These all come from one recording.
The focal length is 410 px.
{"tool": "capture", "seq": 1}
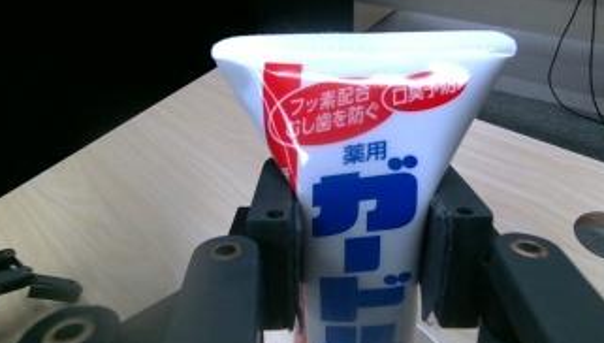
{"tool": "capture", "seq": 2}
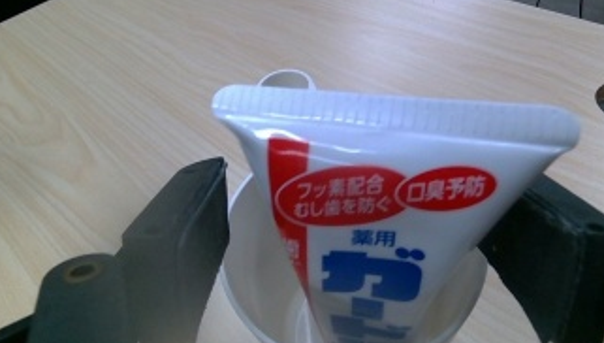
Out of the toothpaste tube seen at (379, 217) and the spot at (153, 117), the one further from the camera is the spot at (153, 117).
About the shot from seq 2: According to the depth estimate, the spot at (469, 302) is 8.4 cm from the camera.
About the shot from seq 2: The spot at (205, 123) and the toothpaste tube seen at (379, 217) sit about 24.7 cm from each other.
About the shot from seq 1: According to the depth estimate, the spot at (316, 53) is 7.7 cm from the camera.
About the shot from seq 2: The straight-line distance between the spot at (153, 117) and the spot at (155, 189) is 7.2 cm.
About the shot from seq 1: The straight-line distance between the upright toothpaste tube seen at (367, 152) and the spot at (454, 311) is 3.7 cm.
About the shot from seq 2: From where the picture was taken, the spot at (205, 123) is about 30.2 cm away.
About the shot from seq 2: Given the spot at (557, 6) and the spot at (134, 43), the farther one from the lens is the spot at (557, 6).
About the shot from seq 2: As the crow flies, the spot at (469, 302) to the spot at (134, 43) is 38.6 cm.
